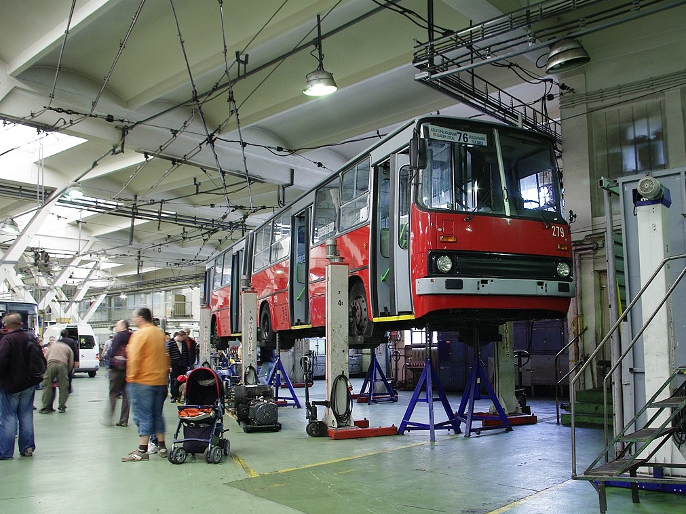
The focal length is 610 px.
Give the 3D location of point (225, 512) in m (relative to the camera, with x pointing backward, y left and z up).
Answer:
(-4.98, 0.96, -2.09)

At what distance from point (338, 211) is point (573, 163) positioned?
541cm

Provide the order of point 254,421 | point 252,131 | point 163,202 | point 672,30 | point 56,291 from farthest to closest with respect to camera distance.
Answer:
point 56,291 → point 163,202 → point 252,131 → point 672,30 → point 254,421

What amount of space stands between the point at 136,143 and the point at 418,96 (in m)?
6.86

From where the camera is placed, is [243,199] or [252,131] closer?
[252,131]

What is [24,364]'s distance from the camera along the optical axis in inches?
285

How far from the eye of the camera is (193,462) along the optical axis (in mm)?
7072

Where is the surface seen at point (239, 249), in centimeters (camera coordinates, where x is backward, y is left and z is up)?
(-1705, 290, 22)

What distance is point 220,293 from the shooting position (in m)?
18.9

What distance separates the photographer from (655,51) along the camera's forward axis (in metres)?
11.6

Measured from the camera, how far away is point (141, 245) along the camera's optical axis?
2819cm

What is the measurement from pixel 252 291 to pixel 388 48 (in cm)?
554

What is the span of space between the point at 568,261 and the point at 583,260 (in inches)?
179

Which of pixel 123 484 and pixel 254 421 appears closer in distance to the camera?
pixel 123 484

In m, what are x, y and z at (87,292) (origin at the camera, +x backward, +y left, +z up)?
(-44.94, 18.81, -2.63)

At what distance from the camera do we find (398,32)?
463 inches

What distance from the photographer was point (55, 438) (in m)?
9.05

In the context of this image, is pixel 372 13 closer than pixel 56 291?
Yes

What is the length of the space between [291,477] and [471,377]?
12.0 ft

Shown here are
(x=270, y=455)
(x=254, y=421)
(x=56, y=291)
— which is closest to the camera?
(x=270, y=455)

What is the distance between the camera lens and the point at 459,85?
430 inches

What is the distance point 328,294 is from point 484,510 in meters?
4.45

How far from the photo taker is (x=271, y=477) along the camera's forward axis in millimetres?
6270
